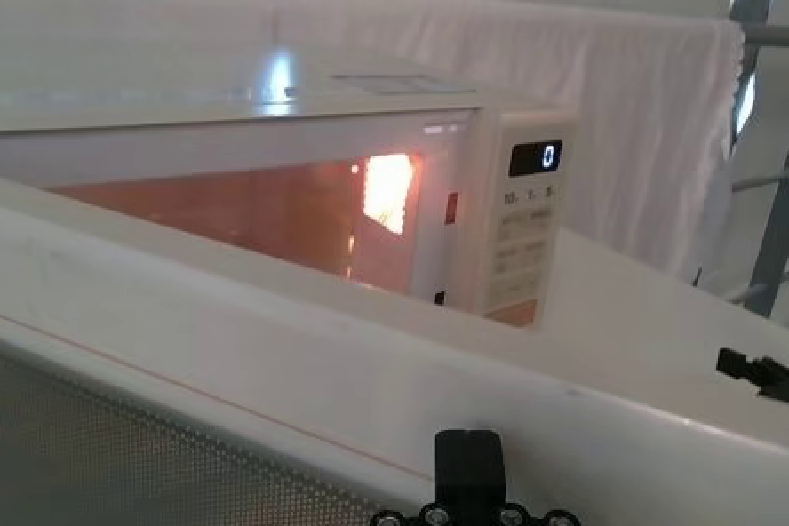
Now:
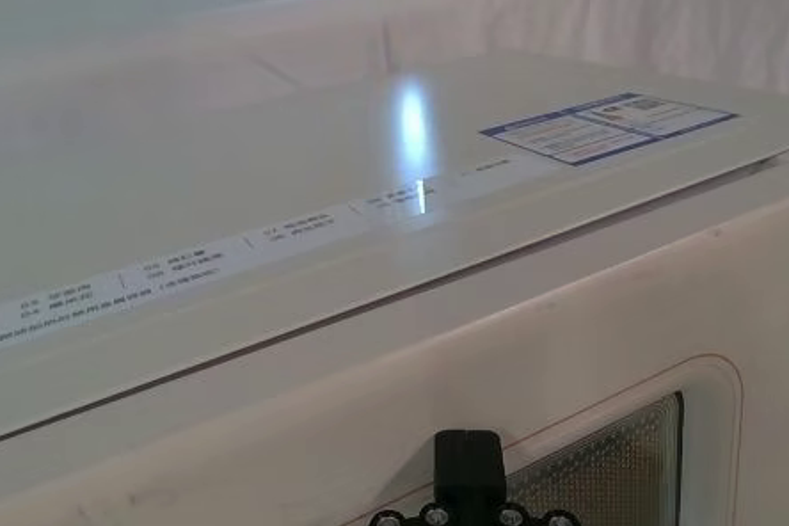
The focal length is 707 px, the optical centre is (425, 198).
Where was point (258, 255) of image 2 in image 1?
[206, 98]
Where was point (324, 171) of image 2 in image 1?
[236, 77]
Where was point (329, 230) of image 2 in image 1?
[244, 96]
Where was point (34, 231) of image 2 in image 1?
[60, 74]
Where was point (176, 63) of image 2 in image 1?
[122, 6]
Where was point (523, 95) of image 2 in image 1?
[362, 67]
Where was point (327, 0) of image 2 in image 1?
out of view
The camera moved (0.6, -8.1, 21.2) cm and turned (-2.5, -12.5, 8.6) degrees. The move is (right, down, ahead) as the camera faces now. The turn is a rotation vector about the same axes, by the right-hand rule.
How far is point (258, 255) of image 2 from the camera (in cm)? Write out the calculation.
In image 1: (206, 98)
Lens distortion: small
Corrected for the turn = (206, 98) rotated by (2.5, 12.5, -8.6) degrees = (351, 93)
Disparity in y = 93 - 255 = -162 px
Pixels from centre = 93 - 198 = -105 px
Depth = (focal length * move down - pixels from centre * move ahead) / disparity = (707 * (-8.1) - (-105) * 21.2) / (-162) = (-5726.7 - (-2226)) / (-162) = -3500.7 / (-162) = 21.6 cm
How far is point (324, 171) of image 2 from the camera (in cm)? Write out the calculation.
In image 1: (236, 77)
Lens distortion: small
Corrected for the turn = (236, 77) rotated by (2.5, 12.5, -8.6) degrees = (376, 67)
Disparity in y = 67 - 171 = -104 px
Pixels from centre = 67 - 198 = -131 px
Depth = (focal length * move down - pixels from centre * move ahead) / disparity = (707 * (-8.1) - (-131) * 21.2) / (-104) = (-5726.7 - (-2777.2)) / (-104) = -2949.5 / (-104) = 28.4 cm
